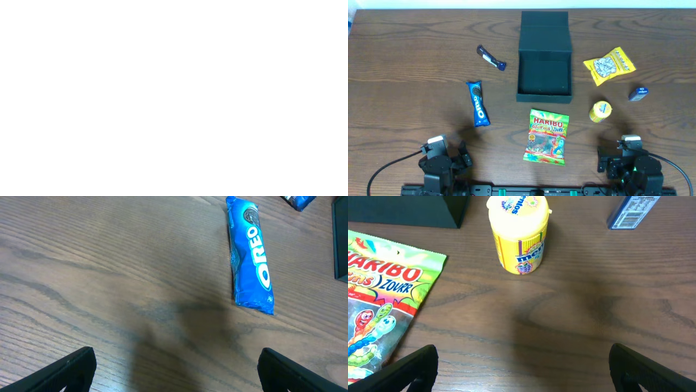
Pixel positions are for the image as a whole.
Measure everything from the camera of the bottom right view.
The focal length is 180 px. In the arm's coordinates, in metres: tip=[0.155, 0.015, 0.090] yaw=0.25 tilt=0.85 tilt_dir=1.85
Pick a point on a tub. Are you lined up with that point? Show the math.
Tub: at (518, 233)
Where the gripper would land if lowered vertically: (523, 365)
Gap right in the image ≈ -0.003 m
Gap up in the image ≈ 0.104 m
Image right, in the arm's axes = (cos(yaw), sin(yaw)) = (cos(0.25), sin(0.25)) = (0.969, 0.247)
Image up, in the arm's axes = (-sin(yaw), cos(yaw)) = (-0.247, 0.969)
Move = gap right * image right + gap up * image up = -0.003 * (0.969, 0.247) + 0.104 * (-0.247, 0.969) = (-0.029, 0.100) m
New position = tip + move = (0.155, 0.015) + (-0.029, 0.100) = (0.126, 0.115) m
Distance to move = sqrt((-0.029)^2 + 0.100^2) = 0.104 m
Lined up (within 0.02 m)? 0.104 >= 0.02, so no
